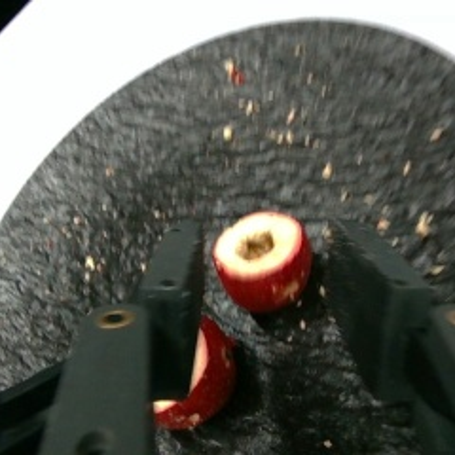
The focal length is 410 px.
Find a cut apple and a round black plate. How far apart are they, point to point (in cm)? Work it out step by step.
Cut apple: pixel (260, 249), depth ≈ 12.1 cm
Round black plate: pixel (376, 141), depth ≈ 13.4 cm
Gap across the image ≈ 5.2 cm
Depth gap = 13.4 - 12.1 = 1.3 cm
Total distance = √(gap across the image² + depth gap²) = √(5.2² + 1.3²) = 5.4 cm
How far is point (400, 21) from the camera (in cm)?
17.8
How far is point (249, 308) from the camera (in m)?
0.12
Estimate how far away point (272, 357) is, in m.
0.12
